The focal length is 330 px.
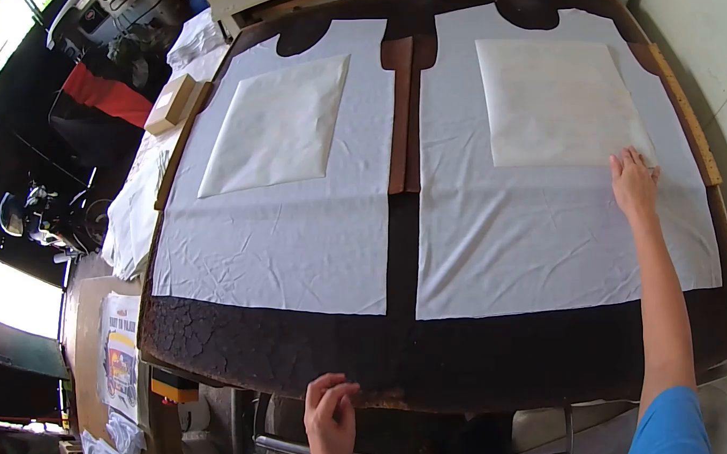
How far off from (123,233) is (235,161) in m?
0.748

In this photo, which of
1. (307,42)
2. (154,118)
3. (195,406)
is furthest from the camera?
(195,406)

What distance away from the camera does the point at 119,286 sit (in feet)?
3.147

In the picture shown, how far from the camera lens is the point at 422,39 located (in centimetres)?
65.8

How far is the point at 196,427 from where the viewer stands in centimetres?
144.6

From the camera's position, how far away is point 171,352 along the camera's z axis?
0.560 metres

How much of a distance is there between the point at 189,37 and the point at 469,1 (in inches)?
61.46

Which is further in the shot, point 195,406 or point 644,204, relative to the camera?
point 195,406

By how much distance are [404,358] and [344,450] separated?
0.521 feet

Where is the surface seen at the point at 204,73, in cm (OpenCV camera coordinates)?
(-79.4, -72.5, 132.8)

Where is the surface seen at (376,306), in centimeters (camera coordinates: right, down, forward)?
(1.8, 11.8, 48.2)

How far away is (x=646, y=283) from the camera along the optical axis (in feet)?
0.998

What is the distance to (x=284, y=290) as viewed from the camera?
0.534 metres

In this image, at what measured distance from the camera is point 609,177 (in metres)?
0.435

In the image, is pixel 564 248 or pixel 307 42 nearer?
pixel 564 248

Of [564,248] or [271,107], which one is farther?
[271,107]

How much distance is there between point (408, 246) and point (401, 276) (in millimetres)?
48

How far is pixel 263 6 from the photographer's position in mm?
968

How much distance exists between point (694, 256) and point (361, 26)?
0.903 meters

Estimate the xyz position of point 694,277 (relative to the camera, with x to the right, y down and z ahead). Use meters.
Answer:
(0.530, 0.083, 0.326)

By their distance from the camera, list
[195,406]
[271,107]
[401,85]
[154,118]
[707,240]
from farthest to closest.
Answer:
[195,406]
[154,118]
[271,107]
[401,85]
[707,240]

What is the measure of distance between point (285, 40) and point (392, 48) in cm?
35.7

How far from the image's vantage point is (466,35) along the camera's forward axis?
2.084 ft
